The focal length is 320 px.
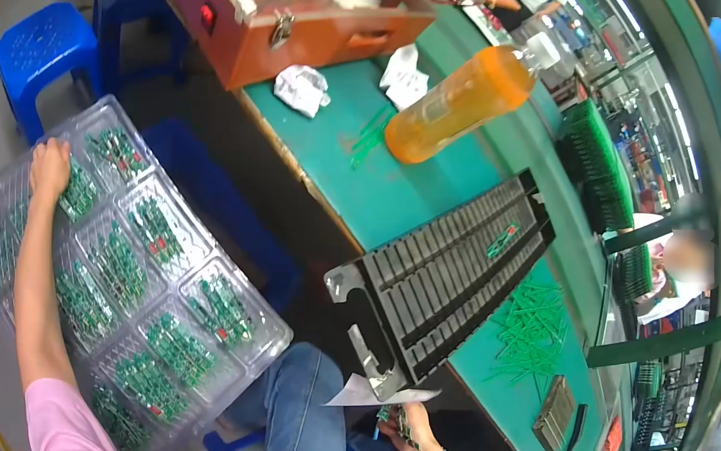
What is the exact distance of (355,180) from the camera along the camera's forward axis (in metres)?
0.336

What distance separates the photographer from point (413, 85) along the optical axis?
0.392 metres

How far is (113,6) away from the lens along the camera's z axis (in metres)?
0.491

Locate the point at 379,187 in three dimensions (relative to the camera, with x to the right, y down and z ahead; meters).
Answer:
(0.021, -0.041, 0.349)

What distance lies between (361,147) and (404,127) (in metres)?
0.054

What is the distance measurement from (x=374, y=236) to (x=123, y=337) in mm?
400

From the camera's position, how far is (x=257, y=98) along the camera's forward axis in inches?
11.83

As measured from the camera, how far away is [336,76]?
35.9cm

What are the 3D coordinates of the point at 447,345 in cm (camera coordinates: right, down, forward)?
(10.2, 13.8, 33.7)

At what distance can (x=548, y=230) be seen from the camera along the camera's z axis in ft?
1.697

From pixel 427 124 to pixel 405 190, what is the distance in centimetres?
8.5

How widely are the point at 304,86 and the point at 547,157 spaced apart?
66.5cm

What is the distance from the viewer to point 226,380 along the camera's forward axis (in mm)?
433

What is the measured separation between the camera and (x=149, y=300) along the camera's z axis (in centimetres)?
39.6

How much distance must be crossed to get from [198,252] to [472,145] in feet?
1.552

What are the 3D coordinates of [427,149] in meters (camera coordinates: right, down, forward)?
(0.076, -0.083, 0.341)

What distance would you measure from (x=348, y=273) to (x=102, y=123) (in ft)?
1.657

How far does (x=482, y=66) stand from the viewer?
0.242m
